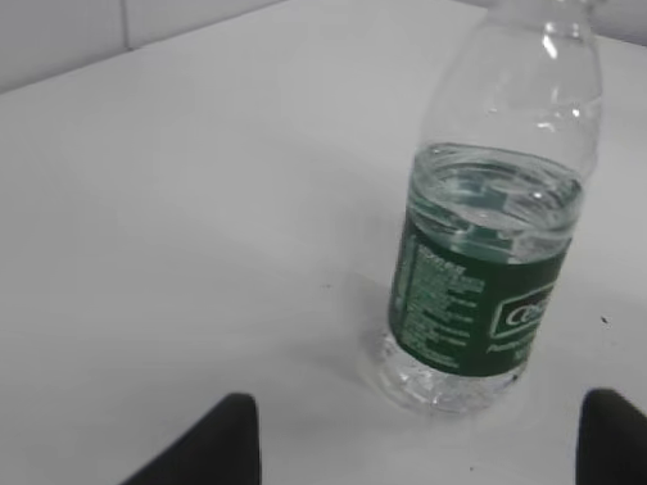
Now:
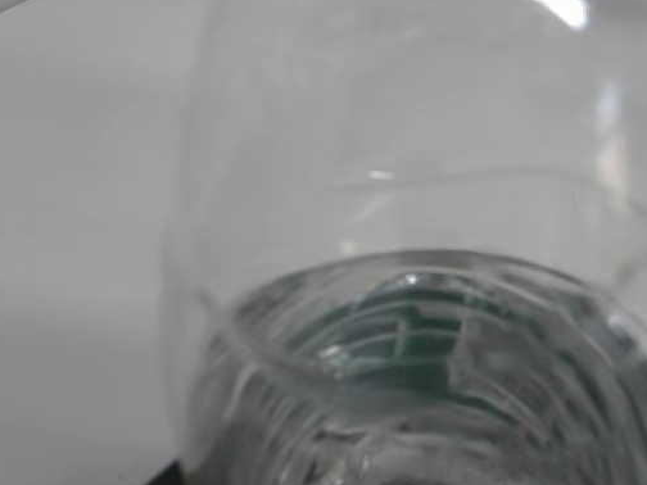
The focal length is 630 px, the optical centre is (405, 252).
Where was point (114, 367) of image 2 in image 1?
[313, 225]
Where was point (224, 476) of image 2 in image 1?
on the gripper
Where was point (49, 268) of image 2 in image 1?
[275, 173]
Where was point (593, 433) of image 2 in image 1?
on the gripper
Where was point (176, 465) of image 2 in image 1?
on the gripper
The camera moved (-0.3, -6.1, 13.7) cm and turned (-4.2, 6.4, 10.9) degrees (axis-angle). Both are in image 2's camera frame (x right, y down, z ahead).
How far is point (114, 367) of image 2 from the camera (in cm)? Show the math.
Match in image 1: (313, 225)
Lens distortion: small
With the camera's turn undone = (313, 225) rotated by (4.2, -6.4, -10.9) degrees = (231, 203)
Disparity in y = 203 - 367 = -164 px
Pixels from centre = 203 - 252 = -49 px
Depth = (focal length · move down - pixels from centre · move ahead) / disparity = (630 · (-6.1) - (-49) · 13.7) / (-164) = (-3843 - (-671.3)) / (-164) = -3171.7 / (-164) = 19.3 cm
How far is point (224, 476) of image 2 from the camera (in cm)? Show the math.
Match in image 1: it moves with the camera, so can't triangulate
Depth by eye ≈ 9.1 cm
